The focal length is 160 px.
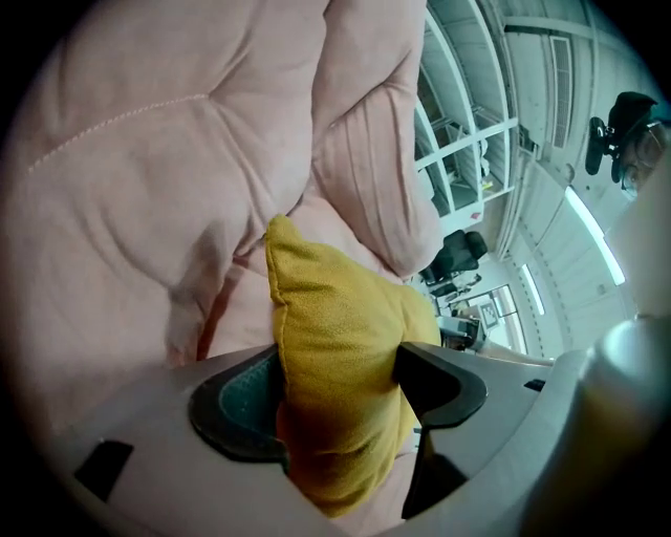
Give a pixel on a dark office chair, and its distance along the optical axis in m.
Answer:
(461, 252), 1.557 m

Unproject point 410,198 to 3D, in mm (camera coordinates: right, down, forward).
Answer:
(109, -105, 220)

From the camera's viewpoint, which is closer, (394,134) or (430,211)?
(394,134)

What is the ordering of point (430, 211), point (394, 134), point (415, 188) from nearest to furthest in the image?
1. point (394, 134)
2. point (415, 188)
3. point (430, 211)

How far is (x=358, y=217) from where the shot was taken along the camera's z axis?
239 millimetres

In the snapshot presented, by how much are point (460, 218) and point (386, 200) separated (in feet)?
8.239

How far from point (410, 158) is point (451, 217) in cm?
234.1

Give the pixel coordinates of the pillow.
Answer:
(336, 346)

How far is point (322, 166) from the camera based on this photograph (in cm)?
19.6

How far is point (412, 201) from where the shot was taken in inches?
8.80

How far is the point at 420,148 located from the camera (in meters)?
1.536

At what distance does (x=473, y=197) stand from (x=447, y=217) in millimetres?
487

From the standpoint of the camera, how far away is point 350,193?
0.704 ft

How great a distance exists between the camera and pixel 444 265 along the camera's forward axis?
1.603 metres

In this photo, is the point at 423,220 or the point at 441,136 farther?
the point at 441,136

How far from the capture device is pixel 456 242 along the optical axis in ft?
5.325

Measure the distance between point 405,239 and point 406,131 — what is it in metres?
0.170

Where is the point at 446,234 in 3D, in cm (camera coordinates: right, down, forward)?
(170.4, -52.2, 223.0)

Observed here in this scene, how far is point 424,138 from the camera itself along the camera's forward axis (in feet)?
3.997
